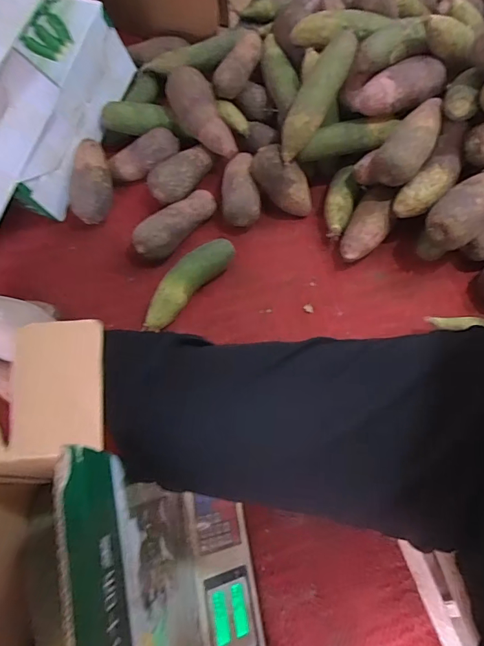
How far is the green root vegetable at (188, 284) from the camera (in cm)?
70.3
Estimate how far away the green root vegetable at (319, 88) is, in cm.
67.9
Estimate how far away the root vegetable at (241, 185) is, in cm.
76.7
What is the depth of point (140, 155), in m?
0.76
